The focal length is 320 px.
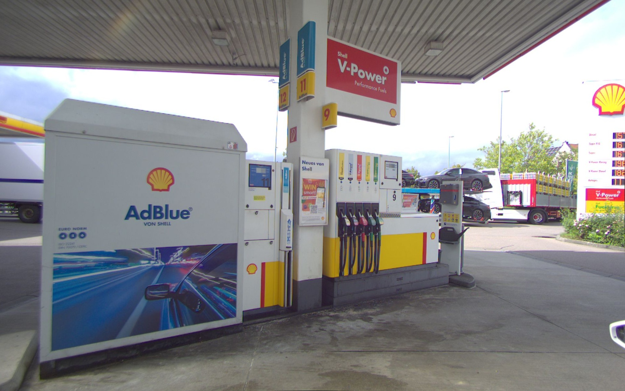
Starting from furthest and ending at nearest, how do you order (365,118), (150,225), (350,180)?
(365,118)
(350,180)
(150,225)

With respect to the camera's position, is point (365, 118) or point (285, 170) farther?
point (365, 118)

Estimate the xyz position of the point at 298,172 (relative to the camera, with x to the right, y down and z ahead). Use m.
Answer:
(-0.21, -0.31, 4.15)

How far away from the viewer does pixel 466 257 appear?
851cm

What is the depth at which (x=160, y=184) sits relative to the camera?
316 cm

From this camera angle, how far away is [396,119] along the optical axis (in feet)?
17.5

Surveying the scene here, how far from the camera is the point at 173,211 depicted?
3.22 m

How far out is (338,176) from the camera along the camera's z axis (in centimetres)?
443

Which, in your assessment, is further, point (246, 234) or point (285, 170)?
point (285, 170)

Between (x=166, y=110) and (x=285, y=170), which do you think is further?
(x=285, y=170)

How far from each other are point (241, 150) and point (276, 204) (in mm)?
800

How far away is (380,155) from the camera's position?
16.0 feet

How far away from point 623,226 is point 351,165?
12.9 meters

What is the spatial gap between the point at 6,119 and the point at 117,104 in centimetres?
2187

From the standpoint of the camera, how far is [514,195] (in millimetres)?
23377

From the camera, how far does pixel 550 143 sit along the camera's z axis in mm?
58042

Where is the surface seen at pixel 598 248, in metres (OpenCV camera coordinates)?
(9.71, 1.67, 10.97)

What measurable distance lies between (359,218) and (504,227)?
18.1 m

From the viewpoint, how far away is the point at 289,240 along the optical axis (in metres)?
4.33

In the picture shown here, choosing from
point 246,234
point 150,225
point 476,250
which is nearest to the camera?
point 150,225

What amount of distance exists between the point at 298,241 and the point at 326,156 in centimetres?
120

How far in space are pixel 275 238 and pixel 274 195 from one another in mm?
509

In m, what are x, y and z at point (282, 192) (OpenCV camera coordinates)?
(-0.41, -0.07, 4.04)
